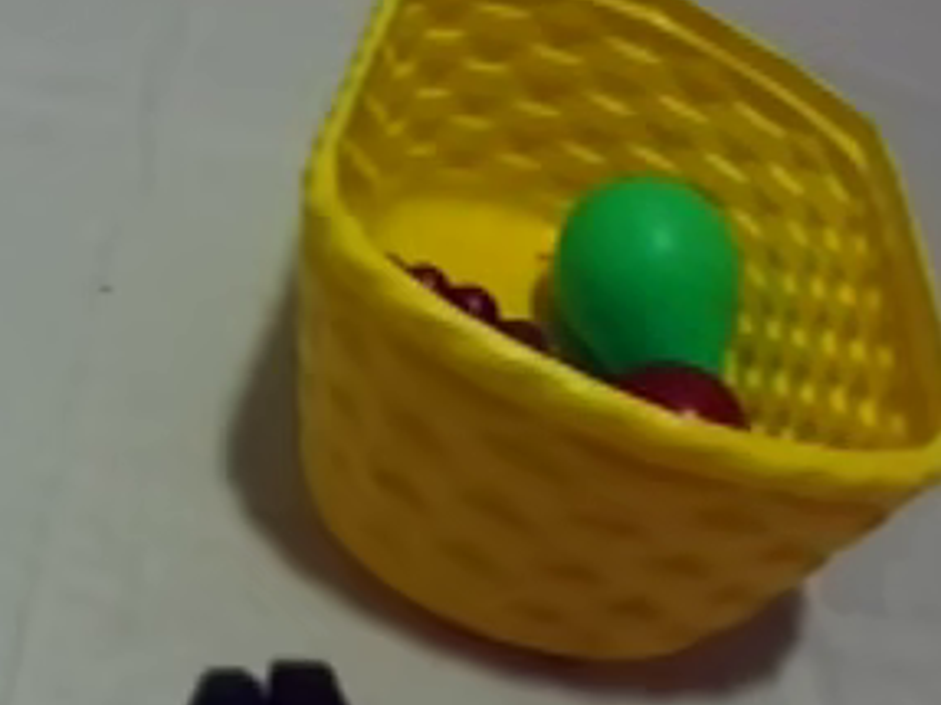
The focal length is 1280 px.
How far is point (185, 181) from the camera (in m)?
0.437
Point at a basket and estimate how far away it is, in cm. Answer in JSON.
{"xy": [581, 523], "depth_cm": 28.2}
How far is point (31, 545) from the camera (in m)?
0.319
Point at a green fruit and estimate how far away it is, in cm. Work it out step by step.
Position in the image: (650, 254)
Edges: (552, 275), (739, 275)
Size in pixels = 739 - 552 = 187 px
Real size ~ 6.1 cm
Distance = focal length * real size / size in pixels = 1280 * 6.1 / 187 = 41.8 cm
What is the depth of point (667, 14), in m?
0.412
